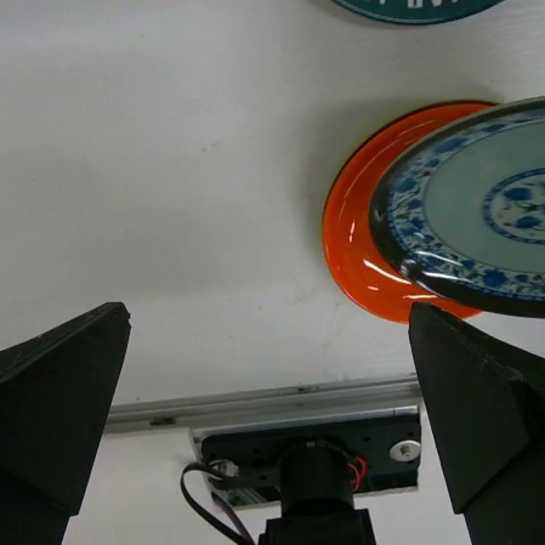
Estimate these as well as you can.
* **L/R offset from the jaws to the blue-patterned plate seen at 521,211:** Right: 4.4 inches
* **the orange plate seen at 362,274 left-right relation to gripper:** Right
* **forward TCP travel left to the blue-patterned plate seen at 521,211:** 2.7 inches
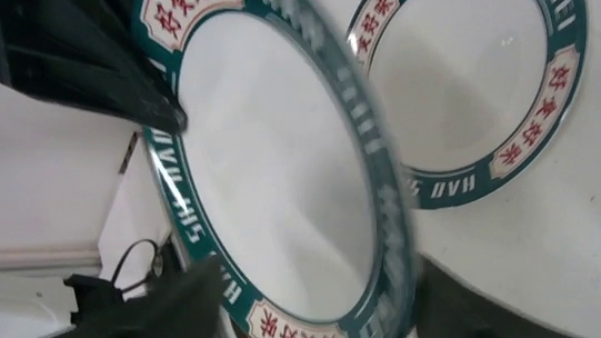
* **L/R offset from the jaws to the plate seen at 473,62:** Right: 3.7 inches
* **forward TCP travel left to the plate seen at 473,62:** 6.2 inches
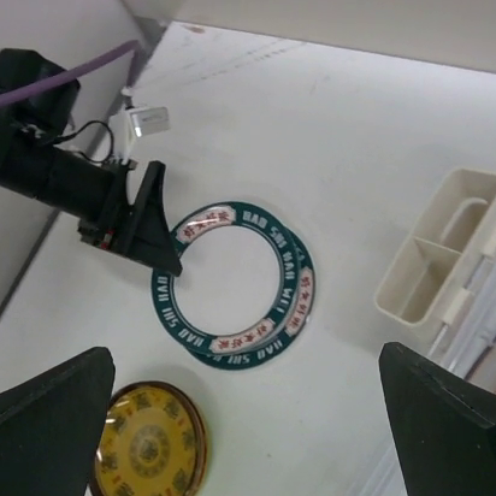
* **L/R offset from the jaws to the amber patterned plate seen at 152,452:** Left: 4.5 inches
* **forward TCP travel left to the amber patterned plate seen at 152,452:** 4.6 inches
